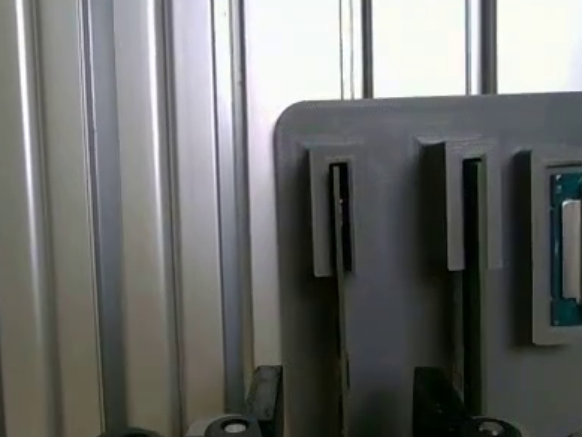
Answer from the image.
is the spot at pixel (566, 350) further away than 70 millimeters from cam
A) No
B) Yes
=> B
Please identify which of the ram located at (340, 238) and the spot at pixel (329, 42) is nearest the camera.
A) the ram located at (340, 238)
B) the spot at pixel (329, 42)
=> A
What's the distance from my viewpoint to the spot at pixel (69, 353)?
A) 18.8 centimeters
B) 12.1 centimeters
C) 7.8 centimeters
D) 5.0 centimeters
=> A
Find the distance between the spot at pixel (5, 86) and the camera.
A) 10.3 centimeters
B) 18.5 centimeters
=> B
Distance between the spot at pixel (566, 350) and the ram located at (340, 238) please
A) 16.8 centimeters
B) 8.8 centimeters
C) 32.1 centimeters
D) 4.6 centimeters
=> B
